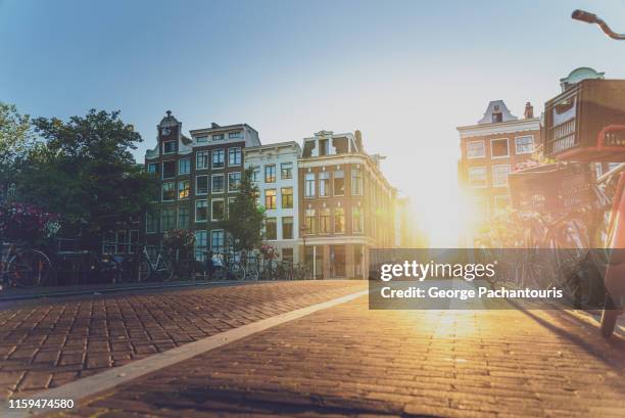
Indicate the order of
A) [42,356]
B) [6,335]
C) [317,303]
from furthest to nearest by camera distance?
[317,303] → [6,335] → [42,356]

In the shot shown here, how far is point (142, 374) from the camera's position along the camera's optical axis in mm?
2508

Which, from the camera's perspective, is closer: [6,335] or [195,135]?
[6,335]

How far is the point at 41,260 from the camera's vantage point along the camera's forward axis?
1091cm

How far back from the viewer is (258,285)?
1230cm

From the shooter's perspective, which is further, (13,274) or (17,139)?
(17,139)

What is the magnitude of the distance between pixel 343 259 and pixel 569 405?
32765mm

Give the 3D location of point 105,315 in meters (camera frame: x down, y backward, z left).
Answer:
(1.31, -5.42, 2.55)

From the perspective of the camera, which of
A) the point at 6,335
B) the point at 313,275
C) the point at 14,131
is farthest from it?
the point at 313,275

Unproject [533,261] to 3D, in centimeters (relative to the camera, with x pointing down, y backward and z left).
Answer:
(70, -586, -295)

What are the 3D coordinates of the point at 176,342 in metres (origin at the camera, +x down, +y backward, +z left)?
(1.08, -3.56, 1.10)

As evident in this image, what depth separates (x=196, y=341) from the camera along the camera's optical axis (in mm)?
3572

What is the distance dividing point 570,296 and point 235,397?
13.0 ft

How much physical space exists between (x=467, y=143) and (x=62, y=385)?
124 feet

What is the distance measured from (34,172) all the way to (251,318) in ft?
54.6

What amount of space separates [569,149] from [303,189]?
32373mm

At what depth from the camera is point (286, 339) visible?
3572mm

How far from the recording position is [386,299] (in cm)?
763

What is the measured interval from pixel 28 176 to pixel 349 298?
1537cm

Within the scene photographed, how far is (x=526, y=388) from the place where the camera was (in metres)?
2.15

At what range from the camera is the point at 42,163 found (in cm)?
1916

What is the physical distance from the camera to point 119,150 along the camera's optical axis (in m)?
24.1

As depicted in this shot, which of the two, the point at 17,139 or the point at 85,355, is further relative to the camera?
the point at 17,139
